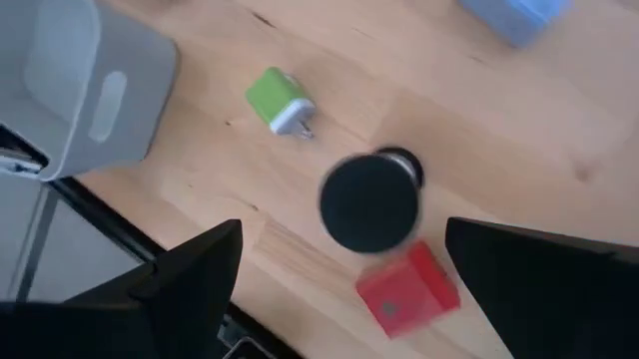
Subtracting the depth of the surface at (451,28) from that of the surface at (149,75) gives 4.4 centimeters.
The surface at (280,70) is more remote from the camera than the surface at (186,329) by 15.9 centimeters.
The scene depth at the surface at (347,24) is 23.4 centimeters.
The distance from the camera to the surface at (259,282) is 28.3 centimeters.
The distance between the camera and the surface at (136,137) comes out to 28.0 centimeters.
